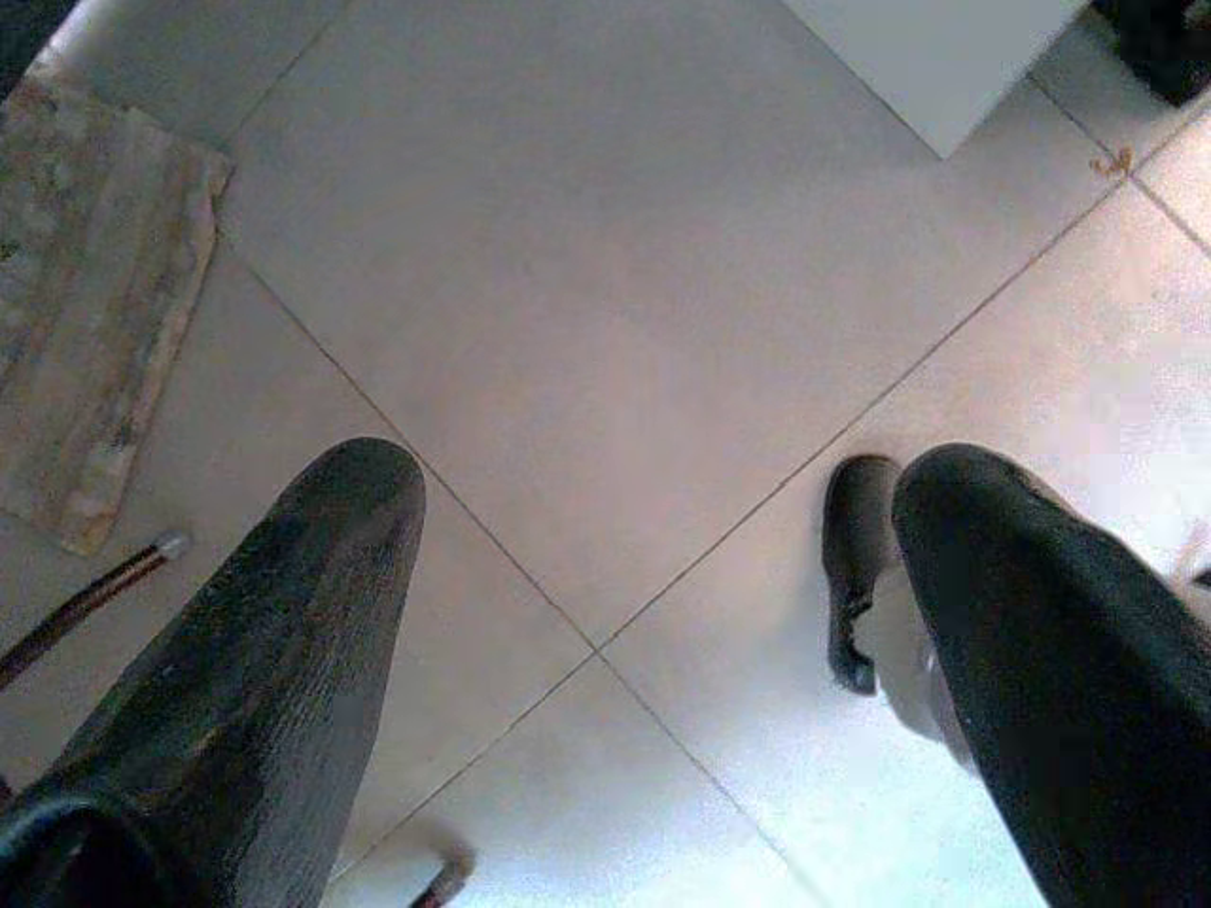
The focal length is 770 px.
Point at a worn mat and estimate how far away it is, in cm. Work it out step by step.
Position in the image: (95, 324)
Opposite edges: (36, 526), (122, 107)
Size in the image = √((122 − 36)² + (526 − 107)²) = 428 px
True size ≈ 39.3 cm
Depth = focal length × true size / size in the image = 770 × 39.3 / 428 = 70.7 cm
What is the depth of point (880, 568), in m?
0.57
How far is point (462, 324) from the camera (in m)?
0.65
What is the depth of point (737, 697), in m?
0.62
